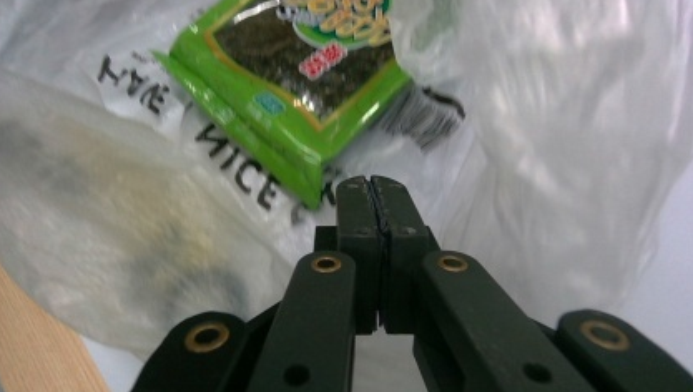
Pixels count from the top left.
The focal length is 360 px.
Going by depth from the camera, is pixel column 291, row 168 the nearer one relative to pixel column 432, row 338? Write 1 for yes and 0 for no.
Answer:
0
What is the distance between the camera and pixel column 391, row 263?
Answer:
7.7 cm
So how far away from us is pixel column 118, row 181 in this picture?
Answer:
16.5 cm
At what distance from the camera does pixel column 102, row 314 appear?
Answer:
15.2 cm
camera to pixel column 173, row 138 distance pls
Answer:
16.6 cm
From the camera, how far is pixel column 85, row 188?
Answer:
16.7 cm
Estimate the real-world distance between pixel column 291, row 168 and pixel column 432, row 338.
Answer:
8.8 cm
